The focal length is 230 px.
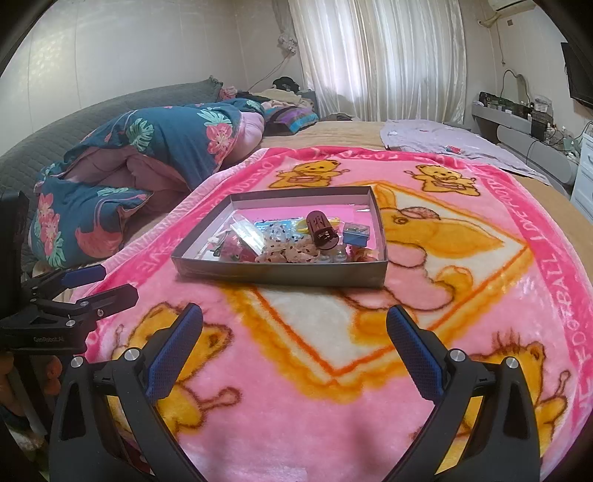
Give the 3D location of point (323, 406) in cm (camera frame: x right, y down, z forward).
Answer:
(2.4, 13.5, 15.3)

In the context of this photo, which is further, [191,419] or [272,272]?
[272,272]

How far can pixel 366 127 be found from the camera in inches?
48.24

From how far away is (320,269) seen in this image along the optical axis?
0.837ft

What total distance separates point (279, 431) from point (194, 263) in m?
0.239

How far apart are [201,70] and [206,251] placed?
2.395 m

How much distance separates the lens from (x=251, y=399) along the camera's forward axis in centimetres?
16.4

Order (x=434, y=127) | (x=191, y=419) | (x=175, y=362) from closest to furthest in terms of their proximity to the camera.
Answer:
(x=175, y=362)
(x=191, y=419)
(x=434, y=127)

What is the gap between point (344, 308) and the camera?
0.796 feet

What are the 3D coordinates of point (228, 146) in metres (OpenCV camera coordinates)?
(-0.207, -0.306, 0.652)

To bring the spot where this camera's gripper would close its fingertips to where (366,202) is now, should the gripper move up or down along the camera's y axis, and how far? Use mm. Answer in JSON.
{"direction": "up", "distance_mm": 117}

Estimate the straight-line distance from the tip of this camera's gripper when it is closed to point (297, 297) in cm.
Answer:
13.9

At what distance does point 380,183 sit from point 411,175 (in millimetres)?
115

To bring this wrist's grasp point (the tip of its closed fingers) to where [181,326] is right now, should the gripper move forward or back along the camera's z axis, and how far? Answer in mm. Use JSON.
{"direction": "back", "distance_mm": 42}

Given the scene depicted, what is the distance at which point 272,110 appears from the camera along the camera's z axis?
1.325 m

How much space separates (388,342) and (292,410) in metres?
0.112

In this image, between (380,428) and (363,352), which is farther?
(363,352)

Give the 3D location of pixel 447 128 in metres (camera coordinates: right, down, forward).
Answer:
(1.067, -0.802, 1.167)

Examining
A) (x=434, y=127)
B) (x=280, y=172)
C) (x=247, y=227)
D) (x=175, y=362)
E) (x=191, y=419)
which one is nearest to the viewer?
(x=175, y=362)

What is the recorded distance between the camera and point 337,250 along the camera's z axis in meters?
0.285

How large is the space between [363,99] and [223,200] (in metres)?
2.544

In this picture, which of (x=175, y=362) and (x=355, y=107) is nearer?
(x=175, y=362)

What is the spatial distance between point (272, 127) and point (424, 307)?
1340 millimetres

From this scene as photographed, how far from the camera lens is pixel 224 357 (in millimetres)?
200

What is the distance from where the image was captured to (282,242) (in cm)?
31.6

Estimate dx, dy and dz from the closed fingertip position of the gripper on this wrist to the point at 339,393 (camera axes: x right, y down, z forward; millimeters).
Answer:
(38, 91, 32)

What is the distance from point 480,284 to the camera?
0.726ft
